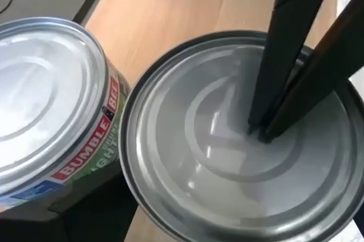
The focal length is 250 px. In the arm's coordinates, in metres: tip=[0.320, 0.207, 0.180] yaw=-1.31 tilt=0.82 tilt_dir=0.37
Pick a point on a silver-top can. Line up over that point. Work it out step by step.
Silver-top can: pixel (199, 154)
Spot straight below the gripper: (241, 162)
Error right in the image ≈ -0.014 m
Error up in the image ≈ -0.005 m (measured parallel to the ground, though from here the point appears above the landing spot)
Image right, in the arm's axes = (cos(yaw), sin(yaw)) = (cos(-1.31), sin(-1.31)) = (0.258, -0.966)
Image up, in the arm's axes = (-sin(yaw), cos(yaw)) = (0.966, 0.258)
Move = error right × image right + error up × image up = -0.014 × (0.258, -0.966) + (-0.005) × (0.966, 0.258) = (-0.008, 0.012) m
Target = tip + move = (0.320, 0.207) + (-0.008, 0.012) = (0.312, 0.219) m
Length of the move = √((-0.008)² + 0.012²) = 0.014 m
Lined up to begin with (within 0.02 m)? 0.014 < 0.02, so yes
